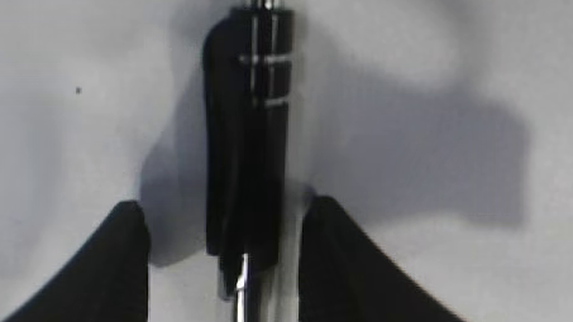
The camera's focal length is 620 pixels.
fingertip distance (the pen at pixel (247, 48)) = 3.5cm
